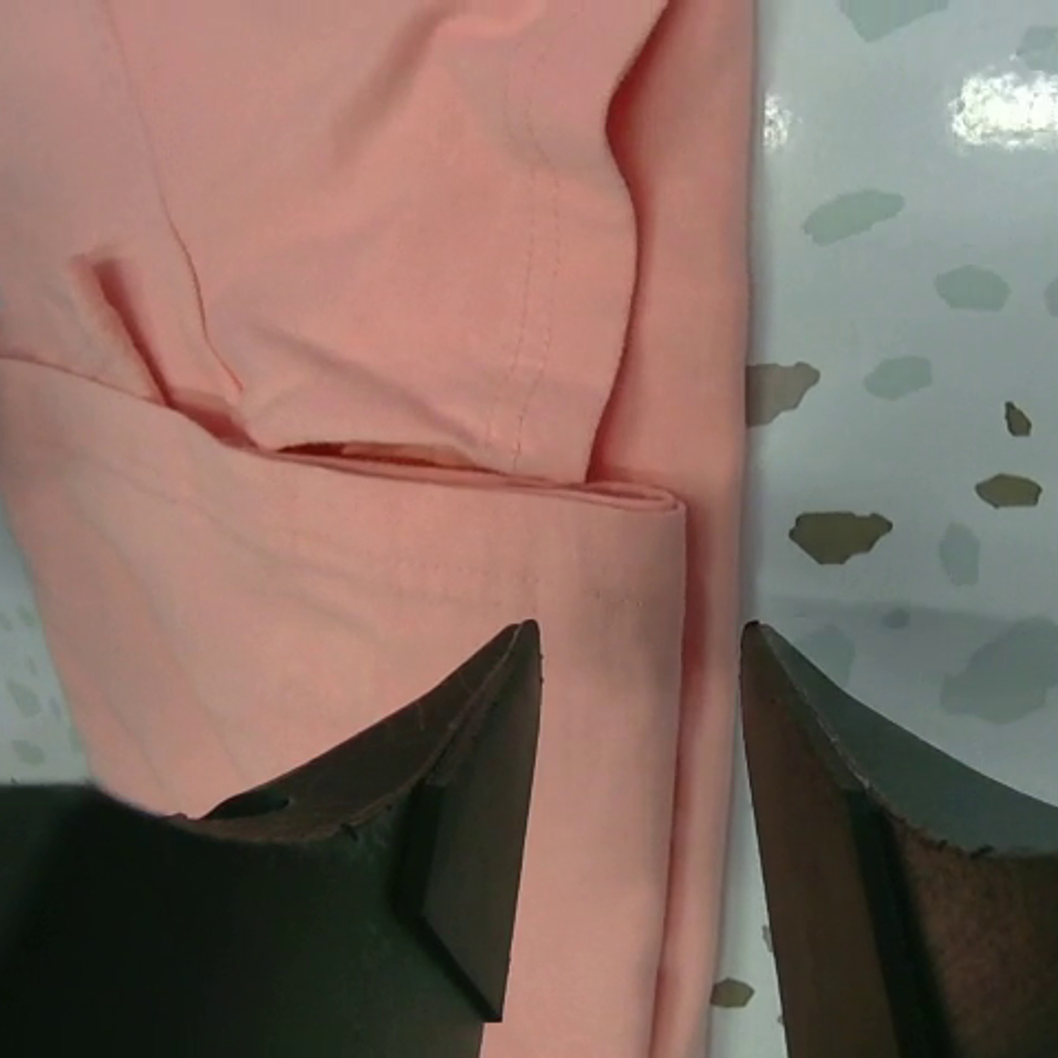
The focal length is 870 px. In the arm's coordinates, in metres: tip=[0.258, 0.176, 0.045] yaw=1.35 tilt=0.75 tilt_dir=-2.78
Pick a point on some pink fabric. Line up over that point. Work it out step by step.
Pink fabric: at (351, 375)
Where the gripper would land: (693, 605)
Offset right in the picture ≈ -0.077 m
Offset up in the picture ≈ 0.042 m
Picture right, in the arm's axes = (cos(yaw), sin(yaw)) = (cos(1.35), sin(1.35)) = (0.219, 0.976)
Picture up, in the arm's axes = (-sin(yaw), cos(yaw)) = (-0.976, 0.219)
Move = offset right × picture right + offset up × picture up = -0.077 × (0.219, 0.976) + 0.042 × (-0.976, 0.219) = (-0.058, -0.066) m
New position = tip + move = (0.258, 0.176) + (-0.058, -0.066) = (0.200, 0.110) m
Length of the move = √((-0.058)² + (-0.066)²) = 0.088 m
Lined up before moving (within 0.02 m)? 0.088 ≥ 0.02, so no
